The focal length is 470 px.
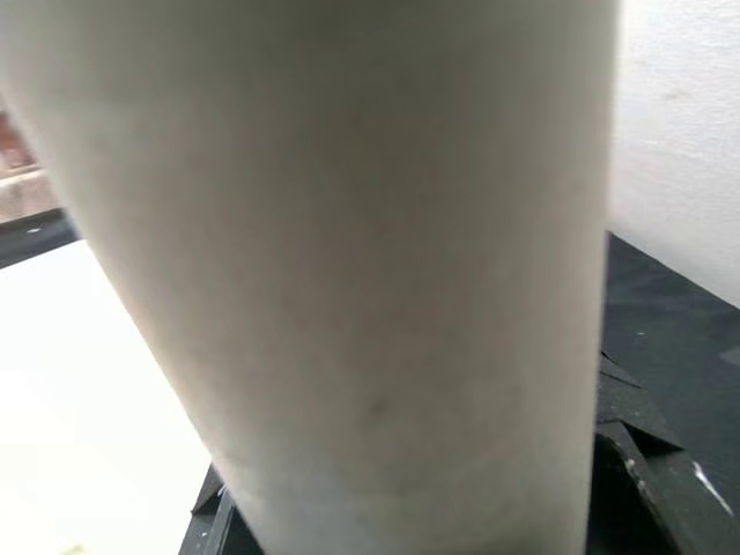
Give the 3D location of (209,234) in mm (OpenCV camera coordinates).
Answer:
(-15, -3, 43)

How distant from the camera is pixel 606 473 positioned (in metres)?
0.063

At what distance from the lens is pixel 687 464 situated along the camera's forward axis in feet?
0.201

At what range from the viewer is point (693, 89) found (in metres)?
0.348

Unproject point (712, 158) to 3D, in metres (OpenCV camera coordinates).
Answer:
(0.258, -0.085, 0.353)

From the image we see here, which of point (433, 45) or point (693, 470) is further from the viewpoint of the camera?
point (693, 470)

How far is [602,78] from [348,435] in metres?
0.046

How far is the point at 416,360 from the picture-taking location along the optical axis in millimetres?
48

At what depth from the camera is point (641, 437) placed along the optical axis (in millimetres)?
64

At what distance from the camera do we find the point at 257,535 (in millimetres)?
67

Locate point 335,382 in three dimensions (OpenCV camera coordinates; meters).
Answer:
(-0.004, 0.011, 0.048)

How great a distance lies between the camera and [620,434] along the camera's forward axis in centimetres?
6.3

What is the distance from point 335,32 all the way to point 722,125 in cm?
40.4

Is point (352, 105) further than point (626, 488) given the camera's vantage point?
No

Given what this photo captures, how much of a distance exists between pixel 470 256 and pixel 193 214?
2.6cm

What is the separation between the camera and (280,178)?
0.133 feet

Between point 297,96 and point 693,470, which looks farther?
point 693,470

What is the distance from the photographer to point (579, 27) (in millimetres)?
43

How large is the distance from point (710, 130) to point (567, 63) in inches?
15.48

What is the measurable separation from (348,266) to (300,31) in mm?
20
